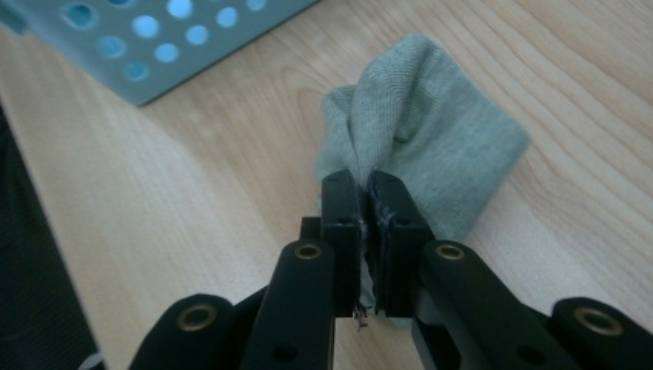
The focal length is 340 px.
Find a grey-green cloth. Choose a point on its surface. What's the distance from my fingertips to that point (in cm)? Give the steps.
Where the fingertips would meet: at (352, 204), depth ≈ 11.2 cm
Grey-green cloth: at (418, 127), depth ≈ 13.0 cm
Ahead = object depth - fingertip depth = 13.0 - 11.2 = 1.8 cm
Right of the fingertips ≈ 2.7 cm
Down from the fingertips ≈ -2.9 cm
Straight-line distance = √(ahead² + right² + down²) = √(1.8² + 2.7² + (-2.9)²) = 4.4 cm
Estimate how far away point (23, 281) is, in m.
0.140
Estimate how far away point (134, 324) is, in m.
0.131
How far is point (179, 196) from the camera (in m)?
0.146
